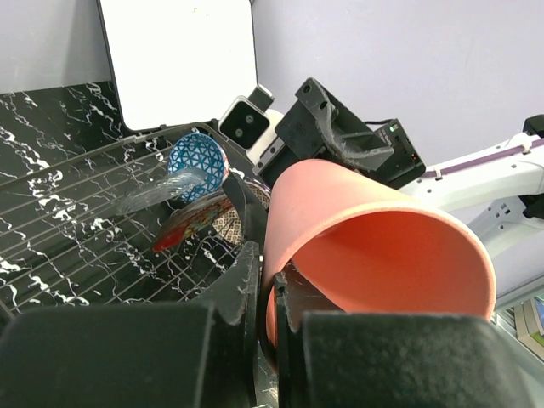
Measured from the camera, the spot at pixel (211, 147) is 552 millimeters away.
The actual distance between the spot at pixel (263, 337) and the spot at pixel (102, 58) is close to 759 millimeters.
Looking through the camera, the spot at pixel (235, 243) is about 574 millimeters away.
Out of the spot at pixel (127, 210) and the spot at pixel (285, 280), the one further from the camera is the spot at pixel (127, 210).
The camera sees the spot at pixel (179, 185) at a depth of 464 millimeters.
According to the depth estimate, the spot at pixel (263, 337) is 115 millimeters from the camera.
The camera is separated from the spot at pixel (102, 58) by 684 millimeters.
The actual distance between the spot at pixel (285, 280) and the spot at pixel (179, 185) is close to 391 millimeters.
